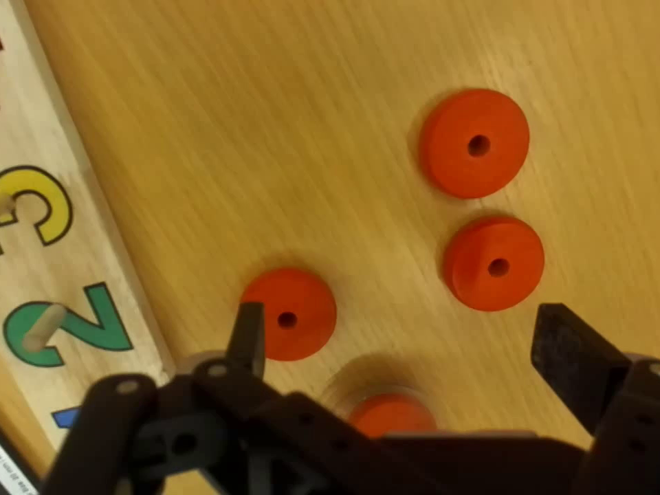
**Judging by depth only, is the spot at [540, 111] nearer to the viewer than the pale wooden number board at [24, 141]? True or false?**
False.

